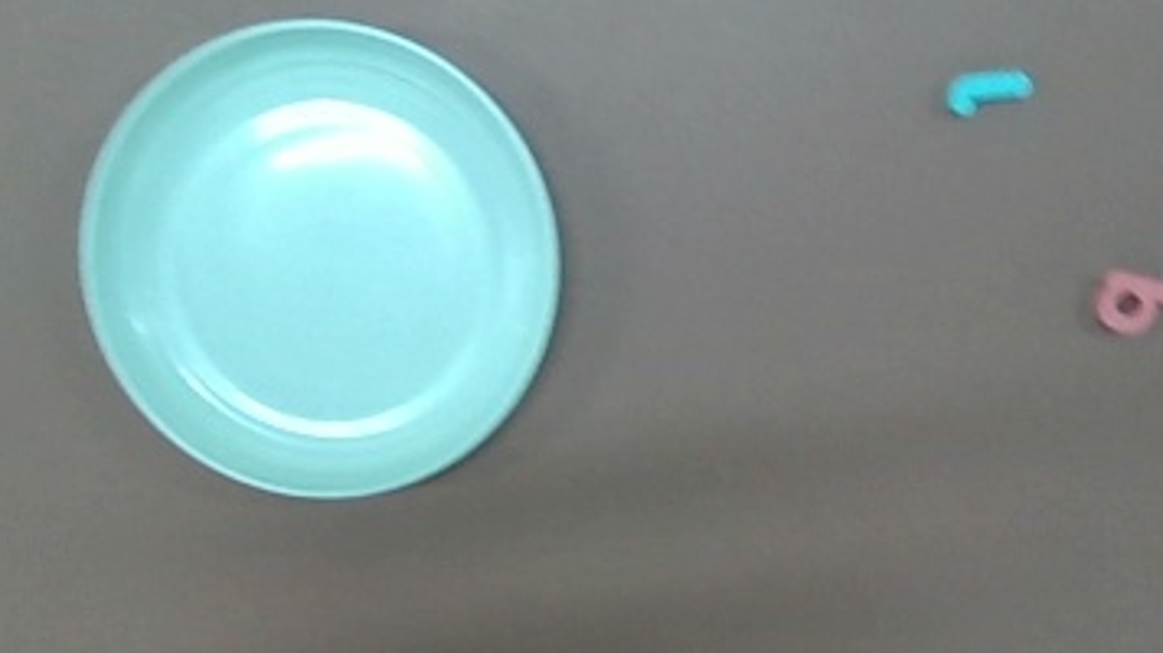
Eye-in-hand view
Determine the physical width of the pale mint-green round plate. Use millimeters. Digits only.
198
